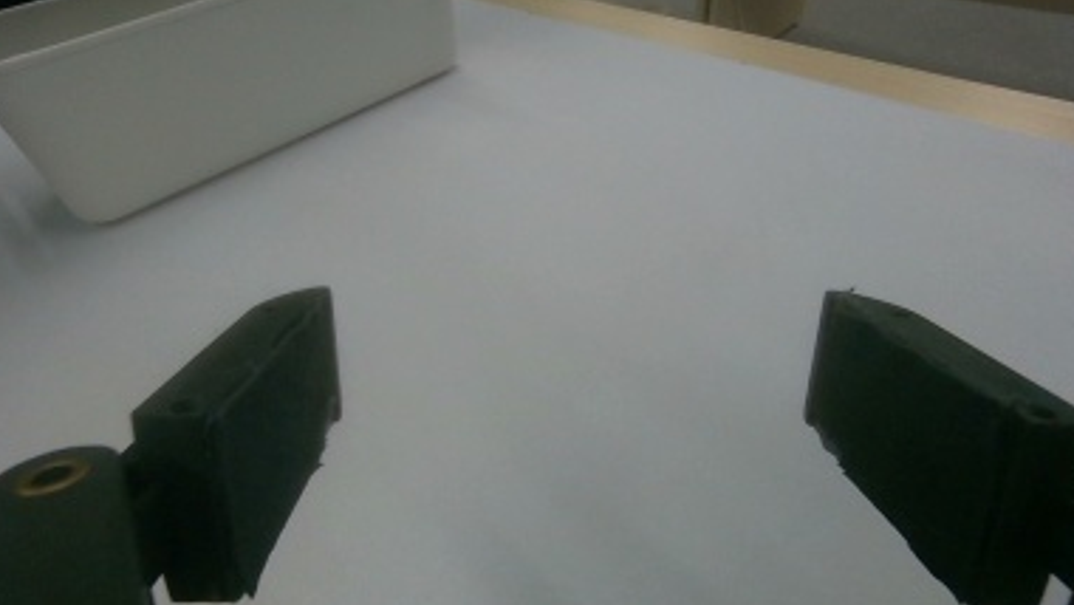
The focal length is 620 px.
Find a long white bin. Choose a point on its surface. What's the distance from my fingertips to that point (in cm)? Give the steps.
Where the fingertips would meet: at (564, 315), depth ≈ 11.2 cm
Long white bin: at (148, 74), depth ≈ 31.4 cm
Ahead = object depth − fingertip depth = 31.4 − 11.2 = 20.2 cm
Right of the fingertips ≈ -19.8 cm
Down from the fingertips ≈ -11.2 cm
Distance = √(ahead² + right² + down²) = √(20.2² + (-19.8)² + (-11.2)²) = 30.4 cm
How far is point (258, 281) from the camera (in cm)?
29.3
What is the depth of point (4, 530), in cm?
5.2
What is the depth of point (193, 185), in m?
0.354
